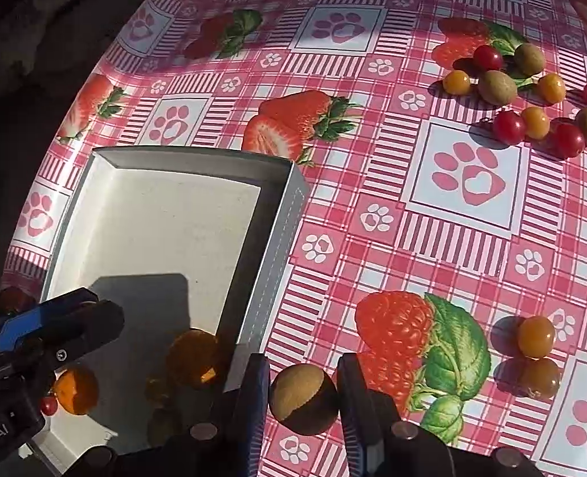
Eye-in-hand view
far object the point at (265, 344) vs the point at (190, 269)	point at (190, 269)
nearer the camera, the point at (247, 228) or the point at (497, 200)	point at (497, 200)
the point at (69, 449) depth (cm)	24.3
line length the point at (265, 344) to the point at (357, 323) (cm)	6.0
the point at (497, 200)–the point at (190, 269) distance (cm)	21.5
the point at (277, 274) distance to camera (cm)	21.3
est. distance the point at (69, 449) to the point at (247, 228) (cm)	28.0
